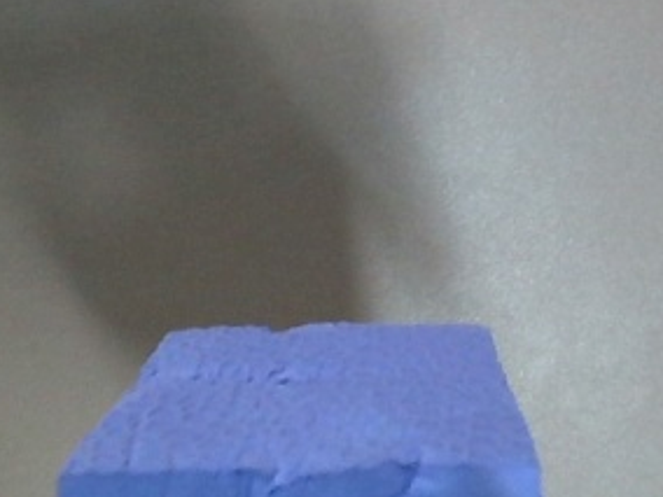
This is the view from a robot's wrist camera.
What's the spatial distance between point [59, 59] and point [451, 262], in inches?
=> Measured point to point, point [59, 59] and point [451, 262] are 4.5 in apart.
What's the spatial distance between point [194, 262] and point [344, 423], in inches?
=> Measured point to point, point [194, 262] and point [344, 423] are 4.9 in apart.
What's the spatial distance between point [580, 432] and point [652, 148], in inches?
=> Measured point to point, point [580, 432] and point [652, 148] are 3.2 in apart.
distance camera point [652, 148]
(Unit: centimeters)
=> The distance from the camera to point [652, 148] is 23.6 cm.
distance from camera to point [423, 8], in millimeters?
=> The camera sees point [423, 8] at a depth of 230 mm.
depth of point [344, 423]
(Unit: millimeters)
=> Seen from the camera, point [344, 423] lies at a depth of 124 mm.
